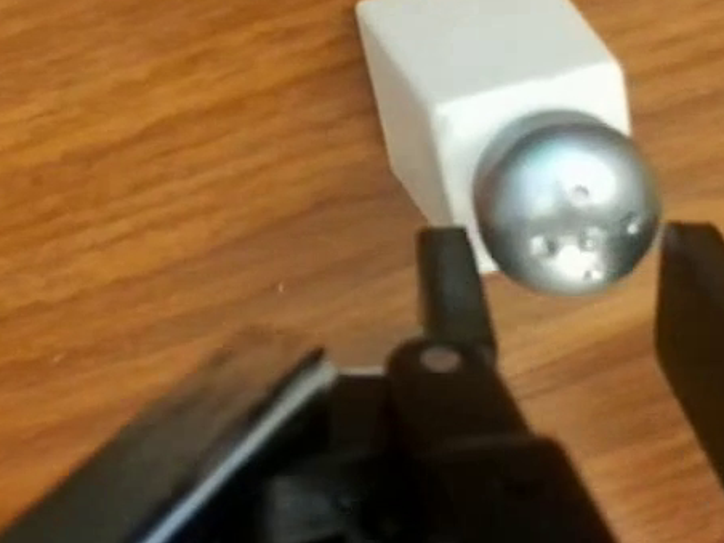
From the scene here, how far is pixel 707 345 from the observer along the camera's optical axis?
0.153 metres

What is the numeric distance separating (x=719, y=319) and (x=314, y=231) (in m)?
0.103

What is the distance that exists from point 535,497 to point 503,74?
87 millimetres

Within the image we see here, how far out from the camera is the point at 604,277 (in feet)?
0.540

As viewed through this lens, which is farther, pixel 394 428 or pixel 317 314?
pixel 317 314

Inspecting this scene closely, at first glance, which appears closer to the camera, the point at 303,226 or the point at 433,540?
the point at 433,540

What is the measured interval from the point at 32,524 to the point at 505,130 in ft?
0.304

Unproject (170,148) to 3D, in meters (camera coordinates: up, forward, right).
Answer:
(0.023, 0.222, -0.036)

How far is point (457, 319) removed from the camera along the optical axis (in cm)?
13.9

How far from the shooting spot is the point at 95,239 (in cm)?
22.8

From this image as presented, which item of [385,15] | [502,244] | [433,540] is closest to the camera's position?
[433,540]

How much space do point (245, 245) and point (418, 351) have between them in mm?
107

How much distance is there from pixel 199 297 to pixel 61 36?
5.8cm

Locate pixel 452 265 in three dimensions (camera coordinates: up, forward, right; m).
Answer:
(0.001, 0.154, 0.012)

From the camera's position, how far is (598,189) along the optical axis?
0.160m

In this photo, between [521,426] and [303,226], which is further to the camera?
[303,226]

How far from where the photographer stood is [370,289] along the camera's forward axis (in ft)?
0.784

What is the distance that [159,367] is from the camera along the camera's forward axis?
0.788 ft

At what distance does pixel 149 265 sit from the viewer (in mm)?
231

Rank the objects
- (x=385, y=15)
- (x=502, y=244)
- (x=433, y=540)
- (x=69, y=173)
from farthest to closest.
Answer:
(x=69, y=173)
(x=385, y=15)
(x=502, y=244)
(x=433, y=540)

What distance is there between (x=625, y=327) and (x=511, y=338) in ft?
0.081

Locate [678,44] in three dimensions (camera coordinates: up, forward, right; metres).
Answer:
(0.044, 0.225, 0.061)

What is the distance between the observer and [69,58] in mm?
213
